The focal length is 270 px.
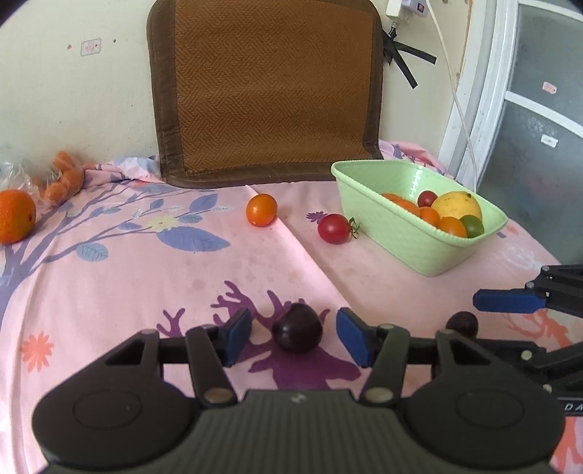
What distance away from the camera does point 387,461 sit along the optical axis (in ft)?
0.126

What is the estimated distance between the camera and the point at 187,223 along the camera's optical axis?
24.9 centimetres

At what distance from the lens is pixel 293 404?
0.055m

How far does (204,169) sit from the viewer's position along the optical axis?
0.346m

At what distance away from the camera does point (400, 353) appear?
8.0 cm

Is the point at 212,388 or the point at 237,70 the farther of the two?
the point at 237,70

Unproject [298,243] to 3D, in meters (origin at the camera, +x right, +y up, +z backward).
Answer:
(0.000, 0.006, -0.223)

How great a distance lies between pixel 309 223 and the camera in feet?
0.890

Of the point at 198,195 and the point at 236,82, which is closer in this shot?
the point at 198,195

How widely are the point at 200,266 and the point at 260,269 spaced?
47 mm

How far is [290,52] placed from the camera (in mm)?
334

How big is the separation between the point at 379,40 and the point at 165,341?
53.0 cm

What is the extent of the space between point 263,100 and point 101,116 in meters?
0.253

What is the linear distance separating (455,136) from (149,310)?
706mm

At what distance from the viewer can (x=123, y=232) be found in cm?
22.4

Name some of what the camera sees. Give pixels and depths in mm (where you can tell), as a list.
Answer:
- red tomato [333, 229]: 238 mm
- small orange fruit [261, 210]: 245 mm
- dark plum [298, 328]: 145 mm
- white cable [458, 106]

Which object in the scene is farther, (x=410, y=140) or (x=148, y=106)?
(x=410, y=140)

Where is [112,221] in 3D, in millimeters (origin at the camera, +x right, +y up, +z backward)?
(-194, 31, -236)
